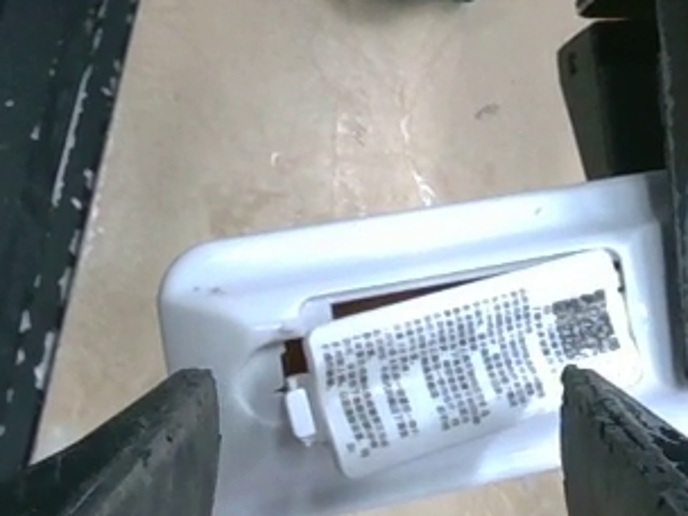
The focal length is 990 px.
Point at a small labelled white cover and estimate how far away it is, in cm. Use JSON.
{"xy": [435, 367], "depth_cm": 15.6}
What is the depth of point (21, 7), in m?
0.307
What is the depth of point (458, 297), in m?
0.159
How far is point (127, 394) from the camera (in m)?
0.295
